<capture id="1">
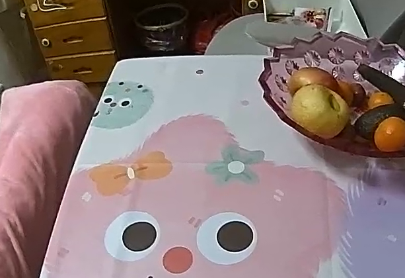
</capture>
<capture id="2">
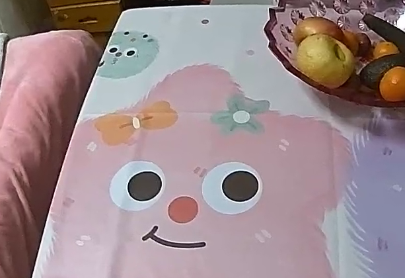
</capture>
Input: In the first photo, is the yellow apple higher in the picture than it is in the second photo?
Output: no
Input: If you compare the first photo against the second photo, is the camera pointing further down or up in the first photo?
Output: up
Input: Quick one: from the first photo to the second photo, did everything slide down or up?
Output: up
